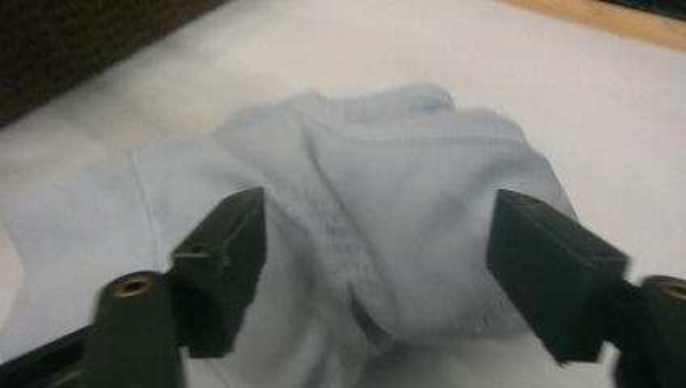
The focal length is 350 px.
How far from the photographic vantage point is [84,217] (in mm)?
171

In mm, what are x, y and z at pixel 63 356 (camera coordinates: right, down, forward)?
(-49, 29, 62)

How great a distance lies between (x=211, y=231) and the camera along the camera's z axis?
0.077 metres

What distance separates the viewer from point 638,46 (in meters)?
0.309

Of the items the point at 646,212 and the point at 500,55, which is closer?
the point at 646,212

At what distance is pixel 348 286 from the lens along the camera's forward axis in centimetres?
15.1

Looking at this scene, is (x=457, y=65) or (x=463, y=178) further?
(x=457, y=65)

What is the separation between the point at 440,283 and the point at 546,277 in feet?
0.243

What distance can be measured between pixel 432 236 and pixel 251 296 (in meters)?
0.095

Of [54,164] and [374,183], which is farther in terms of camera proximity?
[54,164]

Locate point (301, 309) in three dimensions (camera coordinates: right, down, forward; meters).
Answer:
(-0.018, 0.052, 0.157)

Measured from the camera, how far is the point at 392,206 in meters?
0.166

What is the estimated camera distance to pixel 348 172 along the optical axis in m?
0.175

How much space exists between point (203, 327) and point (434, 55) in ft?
1.001

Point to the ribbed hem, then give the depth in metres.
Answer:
[340, 235], 0.164 metres

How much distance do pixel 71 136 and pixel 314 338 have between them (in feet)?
0.836

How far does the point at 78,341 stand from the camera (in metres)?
0.063

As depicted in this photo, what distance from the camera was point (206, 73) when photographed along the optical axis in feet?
1.021
